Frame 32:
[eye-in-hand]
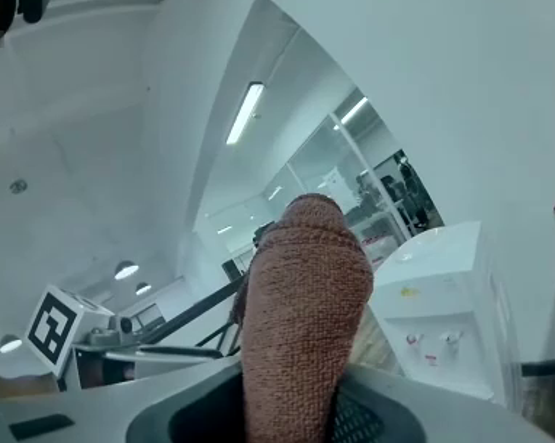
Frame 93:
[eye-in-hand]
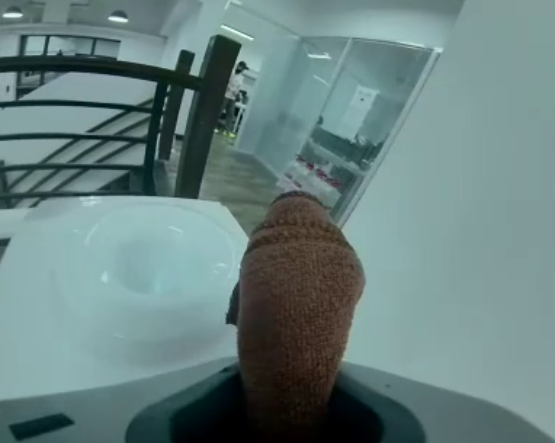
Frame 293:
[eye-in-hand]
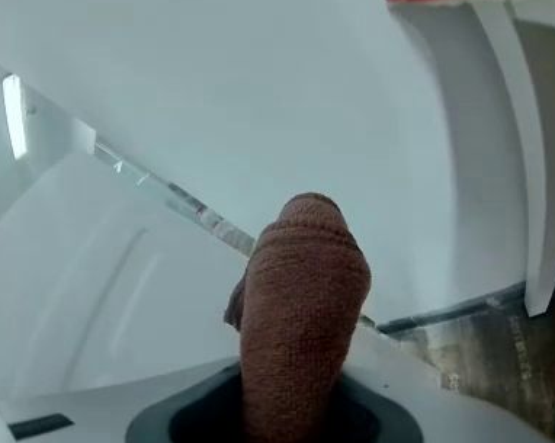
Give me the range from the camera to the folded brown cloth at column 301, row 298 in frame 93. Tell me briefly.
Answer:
I'd estimate 7.3 centimeters.
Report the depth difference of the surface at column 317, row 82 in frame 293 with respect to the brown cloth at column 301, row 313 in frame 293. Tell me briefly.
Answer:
It's 14.7 centimeters deeper.
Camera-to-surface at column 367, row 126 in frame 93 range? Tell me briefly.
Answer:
That's 244.1 centimeters.
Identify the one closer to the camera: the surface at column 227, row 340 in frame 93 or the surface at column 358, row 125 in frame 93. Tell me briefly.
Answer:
The surface at column 227, row 340 in frame 93 sits closer.
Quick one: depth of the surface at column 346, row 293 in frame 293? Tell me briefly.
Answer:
7.3 centimeters, roughly.
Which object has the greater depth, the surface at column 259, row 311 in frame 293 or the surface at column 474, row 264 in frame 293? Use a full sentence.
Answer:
It would be the surface at column 474, row 264 in frame 293.
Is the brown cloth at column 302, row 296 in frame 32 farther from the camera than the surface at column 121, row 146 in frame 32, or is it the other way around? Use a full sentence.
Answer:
That would be the surface at column 121, row 146 in frame 32.
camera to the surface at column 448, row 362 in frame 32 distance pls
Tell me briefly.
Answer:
It's roughly 42.4 centimeters from the lens.
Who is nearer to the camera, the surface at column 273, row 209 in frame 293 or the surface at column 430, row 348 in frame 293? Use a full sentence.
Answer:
It looks like the surface at column 273, row 209 in frame 293 is nearer.
